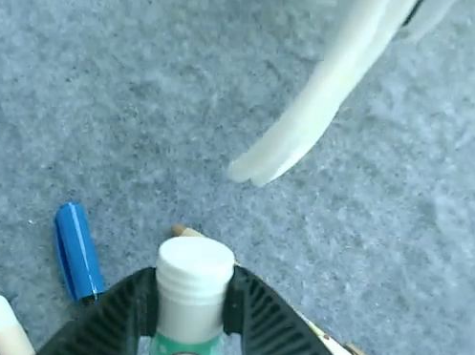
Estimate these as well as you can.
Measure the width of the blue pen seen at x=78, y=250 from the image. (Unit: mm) 16 mm or so.
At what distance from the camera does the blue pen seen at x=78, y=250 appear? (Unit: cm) 17.6 cm from the camera.
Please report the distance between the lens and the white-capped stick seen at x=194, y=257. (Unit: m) The camera is 0.116 m from the white-capped stick seen at x=194, y=257.
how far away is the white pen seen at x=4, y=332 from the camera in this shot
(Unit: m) Depth: 0.167 m.
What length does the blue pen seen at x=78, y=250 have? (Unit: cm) around 4.0 cm
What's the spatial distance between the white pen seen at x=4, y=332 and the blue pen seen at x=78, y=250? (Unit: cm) Close to 4.1 cm.
